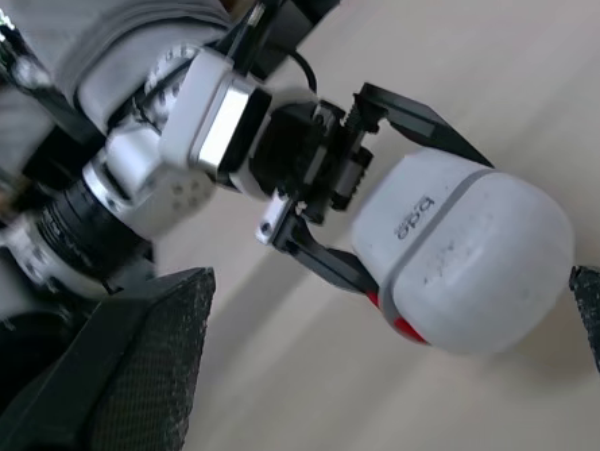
Is it the case that the spot at (88, 197) lies farther from the camera than the spot at (487, 222)?
Answer: yes
Can you tell me which is farther away, the spot at (459, 343) or the spot at (103, 274)?
Answer: The spot at (103, 274) lies farther out.
please estimate depth for the spot at (317, 207)
I need it in centimetres.
Answer: 26.5 centimetres or so.
Quick one: the spot at (453, 214) or the spot at (359, 116), which is farther out from the camera?
Answer: I think the spot at (359, 116).
